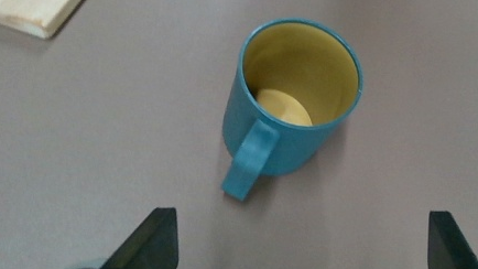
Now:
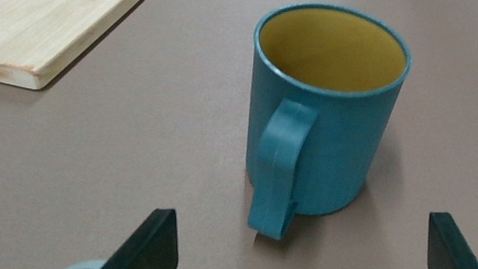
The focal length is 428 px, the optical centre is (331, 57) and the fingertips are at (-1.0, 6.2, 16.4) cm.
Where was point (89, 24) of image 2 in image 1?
out of view
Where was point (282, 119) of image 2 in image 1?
[254, 138]
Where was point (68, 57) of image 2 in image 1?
[71, 6]
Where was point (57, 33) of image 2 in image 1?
out of view
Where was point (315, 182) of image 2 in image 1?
[274, 162]
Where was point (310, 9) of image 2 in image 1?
[290, 23]
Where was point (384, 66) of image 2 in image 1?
[342, 84]
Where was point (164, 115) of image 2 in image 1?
[158, 72]
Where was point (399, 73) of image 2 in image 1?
[351, 101]
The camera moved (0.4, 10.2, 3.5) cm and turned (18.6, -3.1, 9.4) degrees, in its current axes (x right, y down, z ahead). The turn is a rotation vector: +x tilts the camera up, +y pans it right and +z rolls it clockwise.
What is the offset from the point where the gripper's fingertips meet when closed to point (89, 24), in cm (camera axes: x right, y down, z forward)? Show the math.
In image 1: out of view, so can't triangulate
Depth by eye ≈ 31.9 cm
Right of the camera ≈ -18.2 cm
Down from the camera ≈ -2.5 cm
Offset = (right, down, depth) - fingertips = (-18.2, -2.5, 31.9) - (-1.0, 6.2, 16.4) = (-17.2, -8.7, 15.5) cm
Would closing now pinch that exact spot? no
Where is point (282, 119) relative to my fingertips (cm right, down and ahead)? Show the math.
In image 1: (254, 138)
Lens distortion: small
With the camera's turn undone = (254, 138) rotated by (-18.6, 3.1, -9.4) degrees = (298, 307)
Parallax in y = 307 - 119 = 188 px
Pixels from centre = 307 - 57 = 250 px
Depth = (focal length * move down - pixels from centre * move ahead) / parallax = (428 * 10.2 - 250 * 3.5) / 188 = (4365.6 - 875) / 188 = 3490.6 / 188 = 18.6 cm
Right of the camera = (x - centre x) * depth / focal length = (282 - 331) * 18.6 / 428 = -2.1 cm
Down from the camera = (y - centre y) * depth / focal length = (119 - 57) * 18.6 / 428 = 2.7 cm
Offset = (right, down, depth) - fingertips = (-2.1, 2.7, 18.6) - (-1.0, 6.2, 16.4) = (-1.1, -3.5, 2.2) cm
Would closing now pinch that exact spot? no
